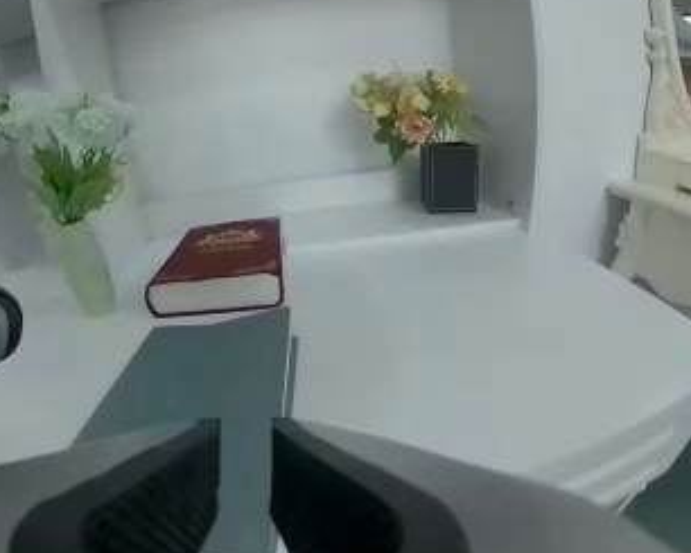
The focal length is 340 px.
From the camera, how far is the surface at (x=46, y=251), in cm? around 56.5 centimeters
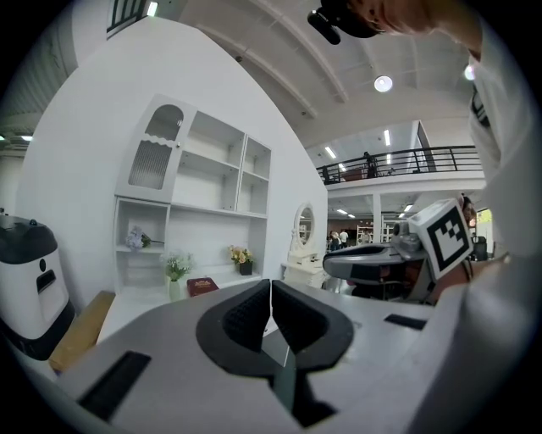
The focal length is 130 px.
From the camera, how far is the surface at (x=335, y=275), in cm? around 15.3 centimeters
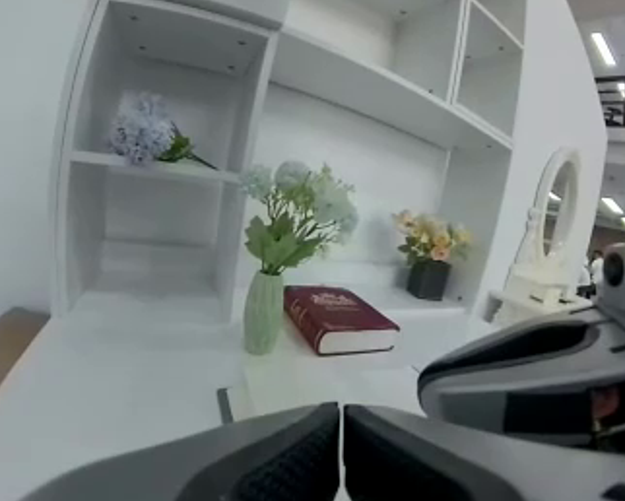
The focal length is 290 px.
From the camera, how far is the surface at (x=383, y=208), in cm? around 88.3 centimeters
